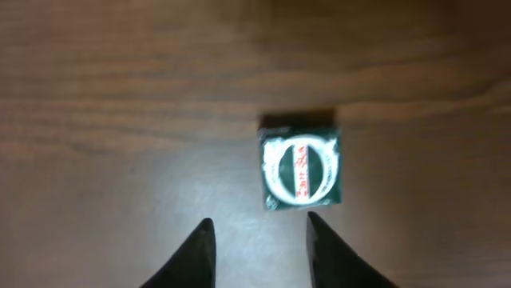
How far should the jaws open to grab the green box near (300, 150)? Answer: 6 centimetres.
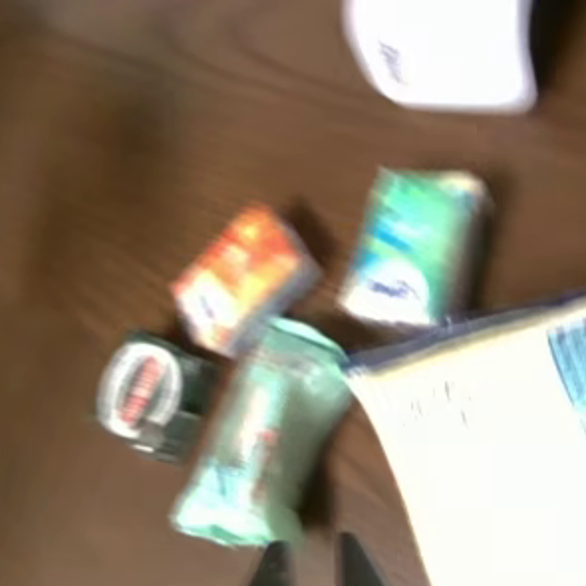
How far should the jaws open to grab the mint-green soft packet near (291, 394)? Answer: 5 centimetres.
